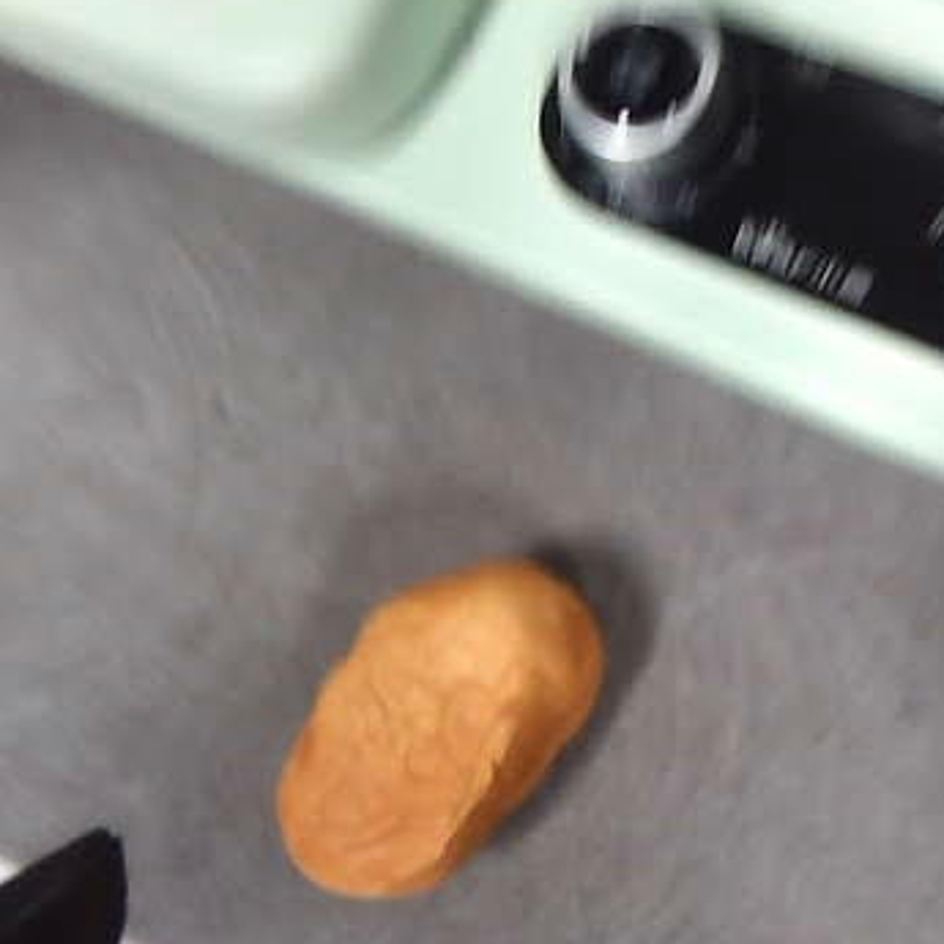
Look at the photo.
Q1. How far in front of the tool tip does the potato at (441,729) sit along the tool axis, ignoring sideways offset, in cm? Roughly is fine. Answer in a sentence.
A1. Projected onto the approach axis, the distance from the fingertips to the potato at (441,729) comes to 14 cm.

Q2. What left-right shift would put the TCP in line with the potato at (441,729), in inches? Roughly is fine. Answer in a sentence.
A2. Seen from the wrist camera, the potato at (441,729) is offset from the fingertips by 1 in left.

